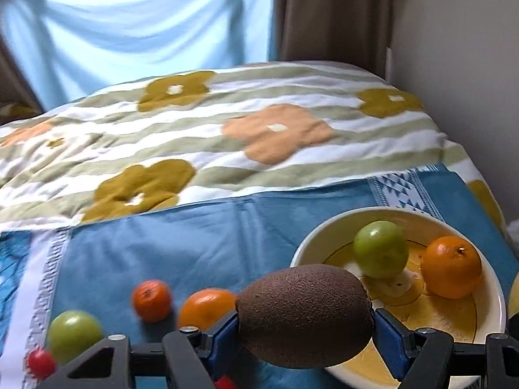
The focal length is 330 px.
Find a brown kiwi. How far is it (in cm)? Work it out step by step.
Pixel: (303, 317)
Endpoints: (239, 326), (372, 308)
Size in pixels = sqrt((372 - 239)^2 + (326 - 308)^2) = 134 px
True size ≈ 5.5 cm
Depth = focal length * true size / size in pixels = 330 * 5.5 / 134 = 13.5 cm
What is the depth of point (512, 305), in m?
0.160
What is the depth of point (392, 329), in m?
0.116
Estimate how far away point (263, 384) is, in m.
0.243
